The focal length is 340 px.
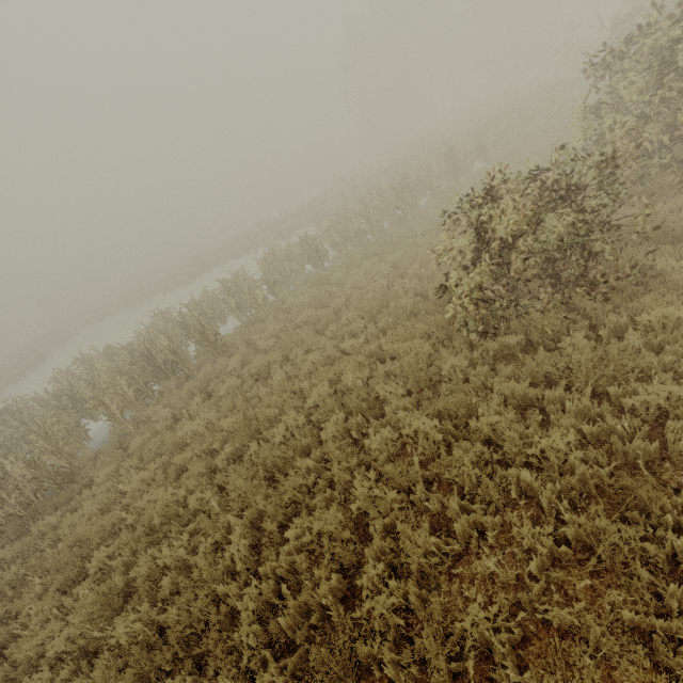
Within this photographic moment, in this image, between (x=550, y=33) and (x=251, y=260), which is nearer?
(x=251, y=260)

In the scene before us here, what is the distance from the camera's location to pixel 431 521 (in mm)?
4234

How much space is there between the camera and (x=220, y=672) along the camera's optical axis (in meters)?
3.61

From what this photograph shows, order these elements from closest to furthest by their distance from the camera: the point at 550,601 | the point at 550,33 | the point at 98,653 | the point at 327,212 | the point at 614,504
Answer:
the point at 550,601 → the point at 614,504 → the point at 98,653 → the point at 327,212 → the point at 550,33

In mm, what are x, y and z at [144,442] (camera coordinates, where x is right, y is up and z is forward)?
(-5094, -2609, 8836)

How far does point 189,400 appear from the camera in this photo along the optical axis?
9664 mm

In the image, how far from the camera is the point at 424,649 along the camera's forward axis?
329 centimetres

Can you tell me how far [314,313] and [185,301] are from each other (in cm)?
2092

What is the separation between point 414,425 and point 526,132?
63.2 feet

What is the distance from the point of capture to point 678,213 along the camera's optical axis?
21.1ft

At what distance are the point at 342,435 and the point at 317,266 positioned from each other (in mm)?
10355

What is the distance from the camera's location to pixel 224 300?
46.0 ft

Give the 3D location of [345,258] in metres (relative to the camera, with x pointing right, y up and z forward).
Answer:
(0.15, 3.28, 13.54)

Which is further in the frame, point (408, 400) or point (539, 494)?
point (408, 400)

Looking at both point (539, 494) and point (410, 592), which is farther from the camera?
point (539, 494)

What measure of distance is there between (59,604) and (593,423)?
8451 millimetres

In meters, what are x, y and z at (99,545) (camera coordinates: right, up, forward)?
(-4.50, -3.81, 6.36)

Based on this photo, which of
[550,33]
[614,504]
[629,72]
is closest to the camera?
[614,504]

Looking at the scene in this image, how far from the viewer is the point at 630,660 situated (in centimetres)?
266

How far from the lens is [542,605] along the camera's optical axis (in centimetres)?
316
